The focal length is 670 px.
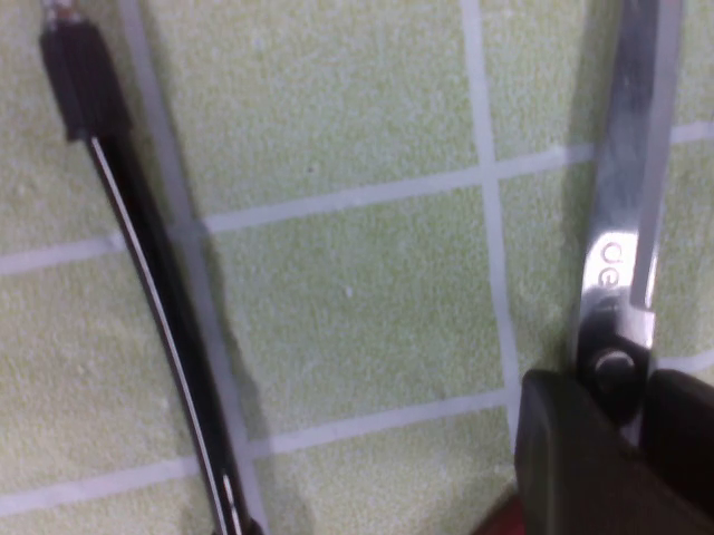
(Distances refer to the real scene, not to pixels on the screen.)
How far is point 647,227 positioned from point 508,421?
0.042 m

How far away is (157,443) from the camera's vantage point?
0.117m

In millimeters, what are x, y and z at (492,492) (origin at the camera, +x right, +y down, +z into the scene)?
(26, 39, 127)

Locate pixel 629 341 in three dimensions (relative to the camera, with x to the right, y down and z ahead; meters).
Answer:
(0.047, 0.010, 0.115)

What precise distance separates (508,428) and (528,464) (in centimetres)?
1.3

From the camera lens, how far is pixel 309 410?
0.119m

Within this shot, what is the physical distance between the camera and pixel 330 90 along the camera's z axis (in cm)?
10.3

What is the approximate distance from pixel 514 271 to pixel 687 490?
0.042m

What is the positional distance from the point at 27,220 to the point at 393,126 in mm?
58

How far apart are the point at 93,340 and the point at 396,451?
0.183ft

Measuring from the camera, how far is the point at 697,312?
0.395 feet

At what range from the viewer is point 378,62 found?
10.3cm

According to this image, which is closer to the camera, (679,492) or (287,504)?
(679,492)

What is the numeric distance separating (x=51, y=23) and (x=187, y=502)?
80 mm

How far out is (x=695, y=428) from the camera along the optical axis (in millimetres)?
96

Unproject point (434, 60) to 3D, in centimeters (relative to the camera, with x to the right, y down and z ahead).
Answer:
(1.2, -3.4, 10.3)

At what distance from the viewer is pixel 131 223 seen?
0.102 metres

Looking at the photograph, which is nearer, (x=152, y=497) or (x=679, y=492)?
(x=679, y=492)

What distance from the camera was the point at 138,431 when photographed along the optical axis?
116 millimetres

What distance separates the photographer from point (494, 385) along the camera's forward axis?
0.121 metres
